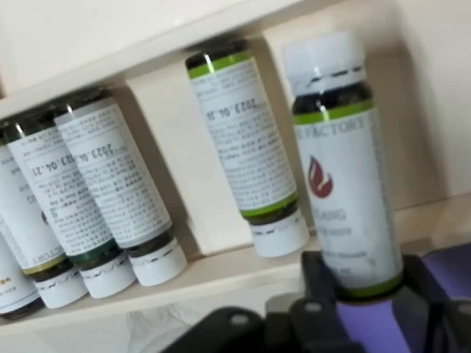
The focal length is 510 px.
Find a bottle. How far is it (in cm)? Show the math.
Position in the image: (222, 68)
Edges: (214, 47), (287, 253)
Apparent size = sqrt((287 - 214)**2 + (253 - 47)**2) = 219 px
Actual size ~ 7.7 cm
Depth = focal length * actual size / apparent size = 510 * 7.7 / 219 = 17.9 cm
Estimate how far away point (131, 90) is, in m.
0.202
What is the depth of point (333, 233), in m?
0.150
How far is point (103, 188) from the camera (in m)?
0.195
